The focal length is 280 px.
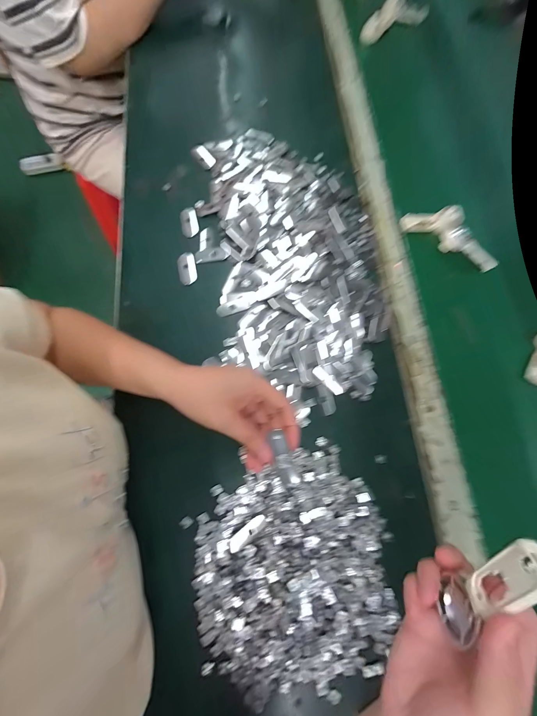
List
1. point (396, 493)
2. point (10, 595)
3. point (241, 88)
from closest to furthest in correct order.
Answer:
point (10, 595) < point (396, 493) < point (241, 88)

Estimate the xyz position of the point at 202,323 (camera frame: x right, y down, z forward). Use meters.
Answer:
(-0.097, -0.051, 0.417)

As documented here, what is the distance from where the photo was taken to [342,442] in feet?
1.232

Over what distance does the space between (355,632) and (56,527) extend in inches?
12.88

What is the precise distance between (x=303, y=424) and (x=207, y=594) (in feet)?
0.721

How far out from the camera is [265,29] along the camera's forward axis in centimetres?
60.8

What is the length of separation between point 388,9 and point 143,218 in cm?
68.4

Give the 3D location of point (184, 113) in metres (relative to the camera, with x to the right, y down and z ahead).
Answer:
(-0.156, -0.450, 0.523)

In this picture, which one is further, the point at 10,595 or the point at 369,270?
the point at 369,270

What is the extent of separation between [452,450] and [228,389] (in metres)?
0.322

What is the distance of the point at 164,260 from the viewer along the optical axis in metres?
0.434

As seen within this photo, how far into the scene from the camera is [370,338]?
0.413 metres

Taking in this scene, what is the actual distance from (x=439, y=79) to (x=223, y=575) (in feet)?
3.288

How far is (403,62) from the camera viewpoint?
604mm

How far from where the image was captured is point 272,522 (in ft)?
1.121

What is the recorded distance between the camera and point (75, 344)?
0.295 m

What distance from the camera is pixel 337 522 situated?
0.346 meters

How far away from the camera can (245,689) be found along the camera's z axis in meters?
0.300

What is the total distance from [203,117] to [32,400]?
1.879ft

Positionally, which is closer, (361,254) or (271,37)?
(361,254)

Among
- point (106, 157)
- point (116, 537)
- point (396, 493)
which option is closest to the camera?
point (116, 537)

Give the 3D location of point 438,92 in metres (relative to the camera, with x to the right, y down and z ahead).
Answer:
(0.378, -0.589, 0.629)

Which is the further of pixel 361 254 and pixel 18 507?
pixel 361 254
